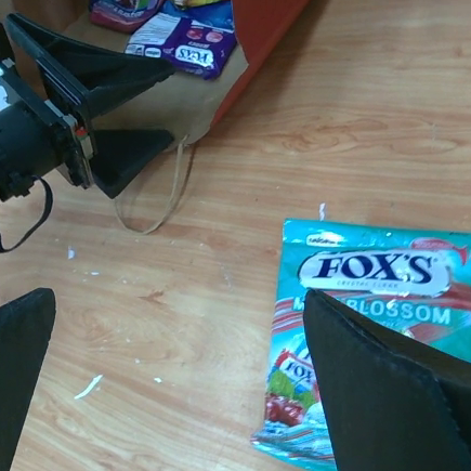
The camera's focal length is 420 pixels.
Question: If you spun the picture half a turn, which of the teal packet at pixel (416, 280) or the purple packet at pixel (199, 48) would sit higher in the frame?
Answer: the teal packet

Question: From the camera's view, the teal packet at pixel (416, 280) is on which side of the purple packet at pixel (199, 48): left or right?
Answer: right

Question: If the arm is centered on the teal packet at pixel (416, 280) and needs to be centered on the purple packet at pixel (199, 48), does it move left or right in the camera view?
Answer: left

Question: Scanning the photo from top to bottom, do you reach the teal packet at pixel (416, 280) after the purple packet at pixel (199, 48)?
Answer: yes

